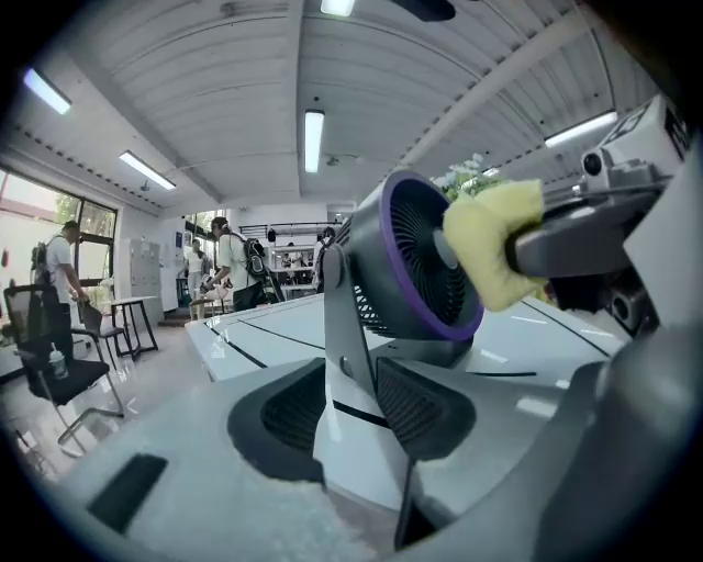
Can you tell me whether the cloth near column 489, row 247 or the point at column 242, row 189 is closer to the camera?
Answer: cloth near column 489, row 247
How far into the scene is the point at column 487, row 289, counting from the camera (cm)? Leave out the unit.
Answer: 7.9
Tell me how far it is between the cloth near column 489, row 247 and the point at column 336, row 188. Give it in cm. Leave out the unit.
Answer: 423.3
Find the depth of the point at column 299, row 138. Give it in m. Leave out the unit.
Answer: 1.933
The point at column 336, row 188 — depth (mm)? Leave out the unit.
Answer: 3711
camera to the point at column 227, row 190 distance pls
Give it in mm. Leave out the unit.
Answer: 2955
